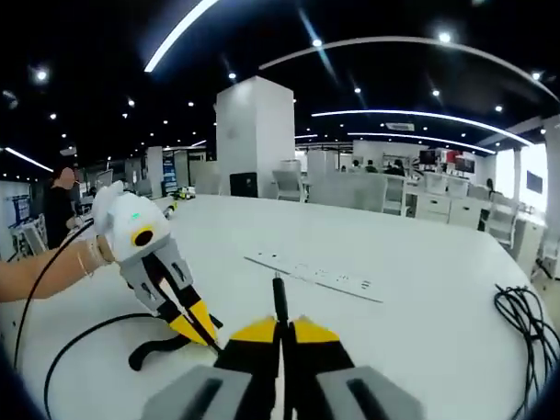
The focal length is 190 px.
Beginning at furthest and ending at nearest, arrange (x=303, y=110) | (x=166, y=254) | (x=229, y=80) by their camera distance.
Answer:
(x=303, y=110), (x=229, y=80), (x=166, y=254)

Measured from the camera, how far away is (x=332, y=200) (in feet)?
3.40

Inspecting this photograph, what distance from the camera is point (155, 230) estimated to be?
0.17 metres

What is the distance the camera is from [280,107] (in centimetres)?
310.2

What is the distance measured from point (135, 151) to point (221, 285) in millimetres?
6741

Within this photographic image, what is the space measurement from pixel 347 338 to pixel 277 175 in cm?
259.6

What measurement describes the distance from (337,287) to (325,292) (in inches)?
1.02

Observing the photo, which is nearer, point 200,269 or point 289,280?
point 289,280

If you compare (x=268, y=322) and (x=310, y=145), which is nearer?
(x=268, y=322)

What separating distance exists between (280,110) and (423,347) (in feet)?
11.54

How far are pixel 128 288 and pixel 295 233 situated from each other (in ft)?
1.47

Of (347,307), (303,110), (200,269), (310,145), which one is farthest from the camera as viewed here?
(310,145)

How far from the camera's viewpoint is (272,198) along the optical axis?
125.02 inches

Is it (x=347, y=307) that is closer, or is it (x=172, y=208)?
(x=347, y=307)

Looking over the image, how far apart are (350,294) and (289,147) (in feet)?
11.09

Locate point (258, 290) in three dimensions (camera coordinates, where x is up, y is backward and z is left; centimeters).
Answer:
(-12.9, -29.0, 3.4)

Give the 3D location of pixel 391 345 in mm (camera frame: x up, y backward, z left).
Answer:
(-154, -156, -131)

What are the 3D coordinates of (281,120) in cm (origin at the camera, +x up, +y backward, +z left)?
(158.0, -316.5, -2.8)

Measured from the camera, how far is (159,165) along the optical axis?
541.2 cm

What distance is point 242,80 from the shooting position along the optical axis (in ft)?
9.18

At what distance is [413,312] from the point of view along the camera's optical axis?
0.653 ft

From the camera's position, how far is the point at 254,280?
31.9cm

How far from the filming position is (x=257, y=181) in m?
2.92
